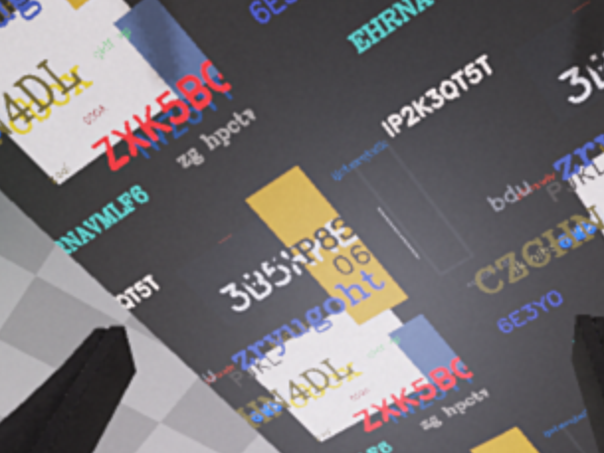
In this picture, how far from the camera is the book @ (428, 68)? Tell me briefly.

It's roughly 12.6 centimeters from the lens.

Tell me the distance between pixel (292, 305) and the book @ (428, 68). Tell me briefly.

Roughly 6.2 centimeters.

Where along the depth axis is pixel (486, 366), counting from the camera? Tell me briefly.

Its depth is about 15.8 centimeters.

depth of pixel (325, 412)
Tell me briefly.

About 17.1 centimeters from the camera.

